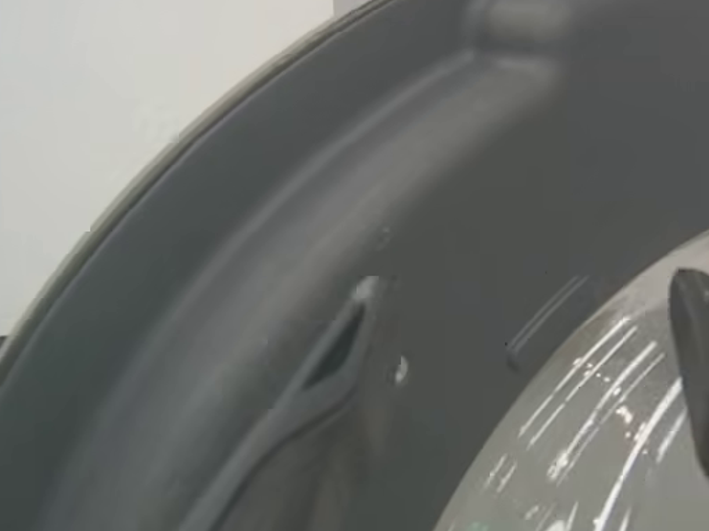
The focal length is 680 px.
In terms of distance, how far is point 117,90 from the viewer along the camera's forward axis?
1.415 metres

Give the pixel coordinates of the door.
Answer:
(425, 157)

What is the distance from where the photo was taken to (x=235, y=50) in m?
1.376

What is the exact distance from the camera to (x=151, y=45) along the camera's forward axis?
4.555 ft

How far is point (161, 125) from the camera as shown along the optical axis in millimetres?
1412

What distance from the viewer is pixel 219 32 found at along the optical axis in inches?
53.97

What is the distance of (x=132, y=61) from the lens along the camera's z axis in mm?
1399
